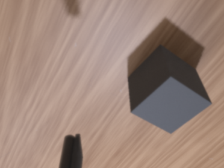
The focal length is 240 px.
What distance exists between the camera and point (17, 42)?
0.158 m

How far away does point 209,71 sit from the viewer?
17.4 centimetres

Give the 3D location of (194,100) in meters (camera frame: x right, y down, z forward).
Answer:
(0.049, 0.010, 0.143)

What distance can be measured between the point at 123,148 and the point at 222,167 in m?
0.111

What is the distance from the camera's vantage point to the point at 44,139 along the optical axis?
223 millimetres

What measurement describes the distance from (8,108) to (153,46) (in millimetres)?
127

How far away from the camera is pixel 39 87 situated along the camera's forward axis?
0.601 ft

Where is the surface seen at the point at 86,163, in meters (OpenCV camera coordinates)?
(-0.026, 0.081, 0.249)

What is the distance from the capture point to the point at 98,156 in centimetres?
24.1

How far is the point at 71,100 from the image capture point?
0.192 metres

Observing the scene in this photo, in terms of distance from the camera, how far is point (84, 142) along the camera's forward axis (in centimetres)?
22.7

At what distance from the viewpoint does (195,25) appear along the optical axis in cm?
15.0

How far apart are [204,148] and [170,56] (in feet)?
0.408

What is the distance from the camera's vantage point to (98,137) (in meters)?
0.221

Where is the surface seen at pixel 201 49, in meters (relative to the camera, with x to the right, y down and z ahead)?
(0.061, -0.023, 0.162)
